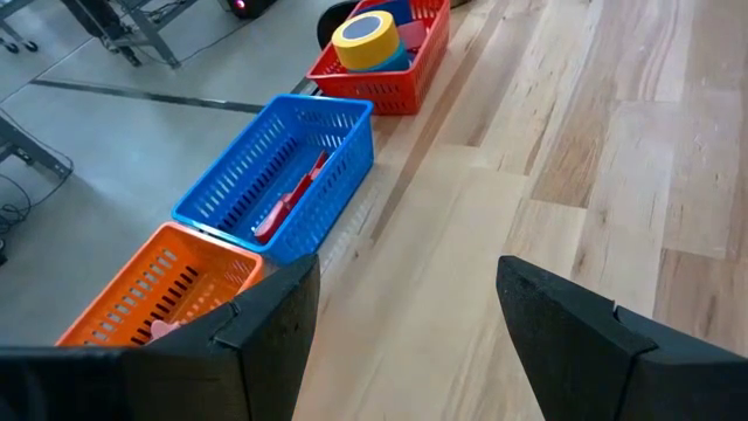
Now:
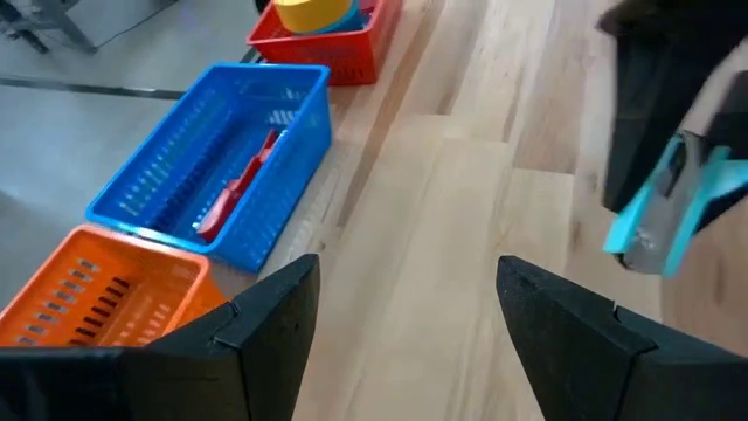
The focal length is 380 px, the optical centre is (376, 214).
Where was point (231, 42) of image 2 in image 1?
[298, 61]
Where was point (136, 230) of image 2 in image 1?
[207, 229]
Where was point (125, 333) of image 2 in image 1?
[190, 313]
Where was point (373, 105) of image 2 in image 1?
[412, 134]
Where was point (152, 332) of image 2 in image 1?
hidden
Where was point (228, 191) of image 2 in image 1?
[282, 202]
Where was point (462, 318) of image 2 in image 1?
[468, 327]
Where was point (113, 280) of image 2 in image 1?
[186, 268]
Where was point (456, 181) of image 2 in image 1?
[478, 207]
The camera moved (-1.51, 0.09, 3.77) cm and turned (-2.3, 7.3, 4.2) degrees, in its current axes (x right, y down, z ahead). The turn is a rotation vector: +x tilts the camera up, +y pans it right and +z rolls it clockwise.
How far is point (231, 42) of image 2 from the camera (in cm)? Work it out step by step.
Match in image 1: (298, 61)
Lens distortion: small
Corrected for the turn = (298, 61) rotated by (2.3, -7.3, -4.2) degrees = (232, 45)
Shift in y = 45 − 42 = 3 px, too small to triangulate
Depth by eye ≈ 229.2 cm
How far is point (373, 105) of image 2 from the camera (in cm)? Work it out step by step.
Match in image 1: (412, 134)
Lens distortion: small
Corrected for the turn = (412, 134) rotated by (2.3, -7.3, -4.2) degrees = (357, 118)
Shift in x = 357 − 373 = -16 px
Pixels from centre = 357 − 376 = -19 px
Depth = (focal length × move right − pixels from centre × move ahead) / shift = (380 × (-1.51) − (-19) × 3.77) / (-16) = (-573.8 − (-71.63)) / (-16) = -502.17 / (-16) = 31.4 cm
